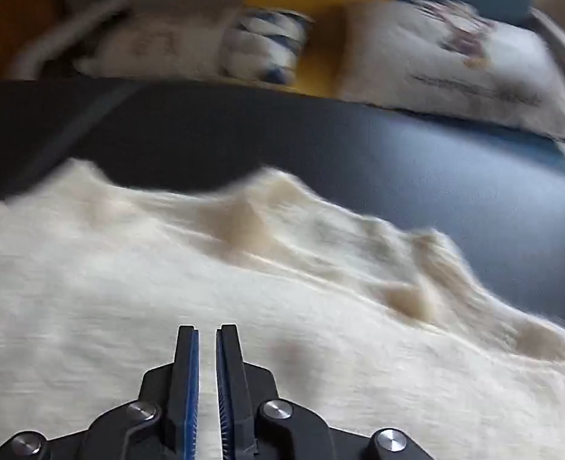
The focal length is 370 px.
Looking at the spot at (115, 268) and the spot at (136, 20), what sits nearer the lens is the spot at (115, 268).
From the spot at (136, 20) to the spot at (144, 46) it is 17.7 cm.
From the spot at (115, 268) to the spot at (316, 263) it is 9.8 cm.
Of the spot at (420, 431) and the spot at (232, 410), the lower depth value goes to the spot at (232, 410).
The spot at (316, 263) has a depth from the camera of 18.7 cm.
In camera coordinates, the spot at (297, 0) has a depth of 80.9 cm.
